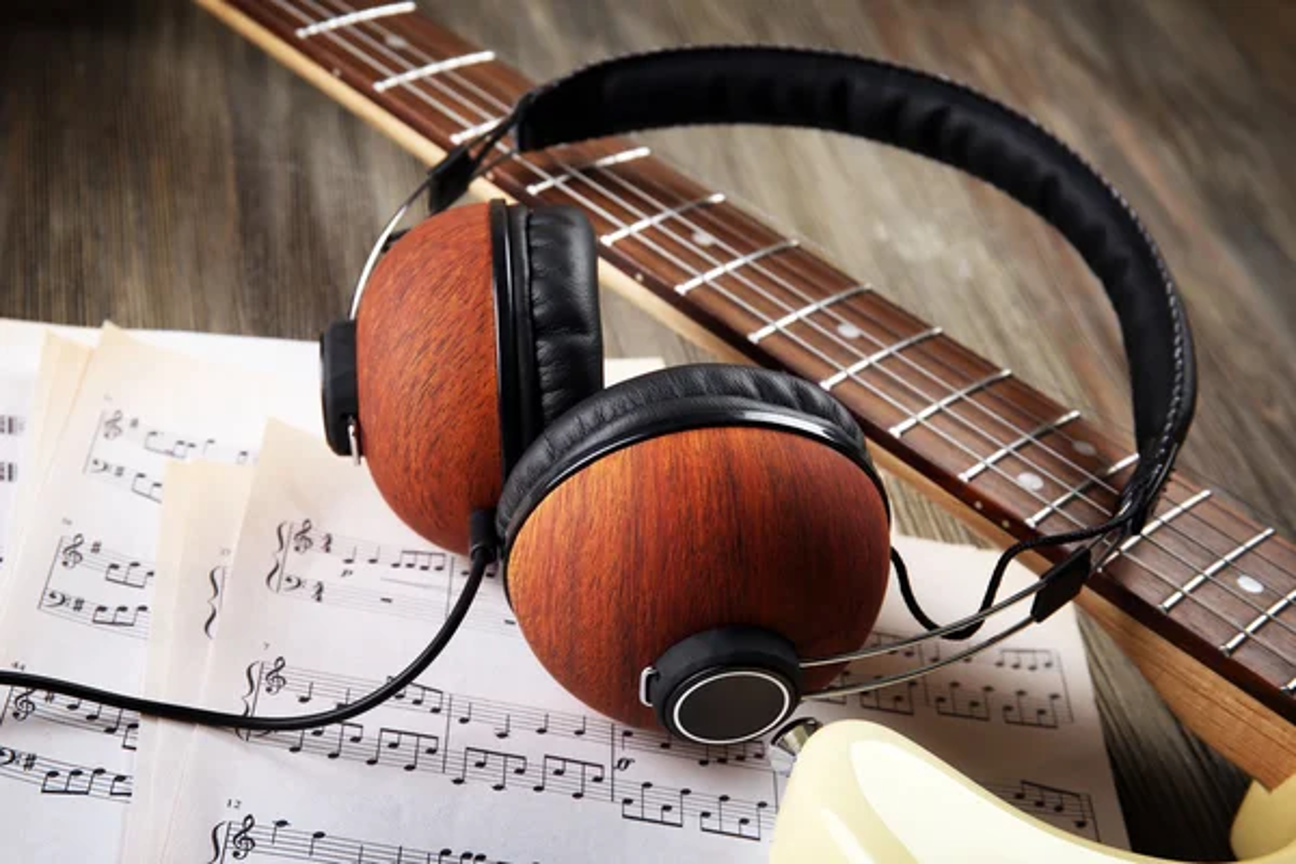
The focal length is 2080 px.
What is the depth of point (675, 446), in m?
0.39
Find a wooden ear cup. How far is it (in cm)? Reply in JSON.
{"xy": [698, 556], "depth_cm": 39.2}
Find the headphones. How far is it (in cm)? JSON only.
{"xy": [692, 463], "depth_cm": 39.1}
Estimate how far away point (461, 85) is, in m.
0.58
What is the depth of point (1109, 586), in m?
0.46
